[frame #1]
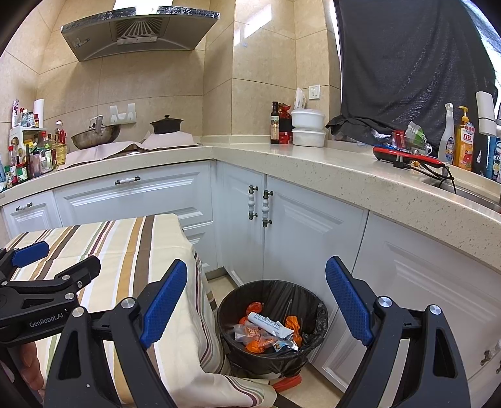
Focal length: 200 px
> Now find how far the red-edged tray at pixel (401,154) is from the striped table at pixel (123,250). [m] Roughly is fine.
0.77 meters.
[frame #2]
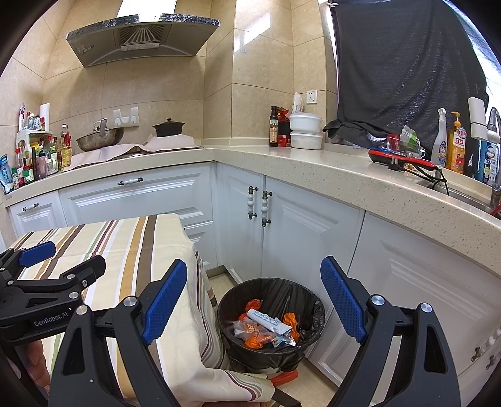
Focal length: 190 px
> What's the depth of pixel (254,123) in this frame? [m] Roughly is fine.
1.02 meters.
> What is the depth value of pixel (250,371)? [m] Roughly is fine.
0.40 meters.
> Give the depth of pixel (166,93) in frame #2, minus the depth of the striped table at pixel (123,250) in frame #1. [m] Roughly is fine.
0.71 meters.
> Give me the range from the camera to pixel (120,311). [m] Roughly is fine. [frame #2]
0.06 meters.
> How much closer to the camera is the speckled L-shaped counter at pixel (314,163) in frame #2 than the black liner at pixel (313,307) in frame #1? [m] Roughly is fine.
0.08 meters.
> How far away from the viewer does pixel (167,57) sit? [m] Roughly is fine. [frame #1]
1.05 meters.
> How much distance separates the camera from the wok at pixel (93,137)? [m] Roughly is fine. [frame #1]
0.72 meters.
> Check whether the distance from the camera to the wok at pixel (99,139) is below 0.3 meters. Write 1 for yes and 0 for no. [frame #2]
0
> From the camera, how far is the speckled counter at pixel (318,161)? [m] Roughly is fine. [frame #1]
0.38 meters.
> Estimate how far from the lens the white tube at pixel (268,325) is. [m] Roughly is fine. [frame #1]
0.45 meters.
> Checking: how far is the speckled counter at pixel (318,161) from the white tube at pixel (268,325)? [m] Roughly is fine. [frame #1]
0.42 meters.
